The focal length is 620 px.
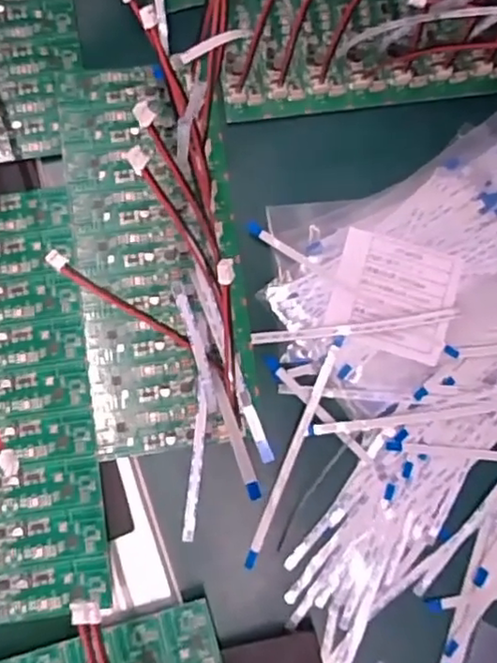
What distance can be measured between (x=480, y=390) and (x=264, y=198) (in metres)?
0.143

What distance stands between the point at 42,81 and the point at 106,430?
0.603 feet

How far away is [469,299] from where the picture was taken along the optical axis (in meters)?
0.316

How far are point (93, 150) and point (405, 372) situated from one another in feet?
0.633

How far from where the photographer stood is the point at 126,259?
12.14 inches

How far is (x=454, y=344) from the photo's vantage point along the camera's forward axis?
0.317m

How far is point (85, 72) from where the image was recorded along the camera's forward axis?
31.0 cm

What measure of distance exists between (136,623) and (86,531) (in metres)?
0.046

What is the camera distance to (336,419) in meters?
0.314

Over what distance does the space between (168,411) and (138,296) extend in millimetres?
57

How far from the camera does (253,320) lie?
1.039 ft

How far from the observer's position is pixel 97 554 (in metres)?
0.300

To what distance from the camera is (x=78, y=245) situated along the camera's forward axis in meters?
0.304

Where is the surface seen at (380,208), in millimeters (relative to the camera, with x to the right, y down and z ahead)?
(67, -64, 319)

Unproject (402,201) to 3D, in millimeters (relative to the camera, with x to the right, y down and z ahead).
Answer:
(78, -68, 317)

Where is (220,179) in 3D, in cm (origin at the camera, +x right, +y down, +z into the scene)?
(-1.5, -8.0, 31.7)

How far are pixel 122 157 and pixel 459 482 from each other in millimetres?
232

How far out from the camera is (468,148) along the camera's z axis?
1.042ft
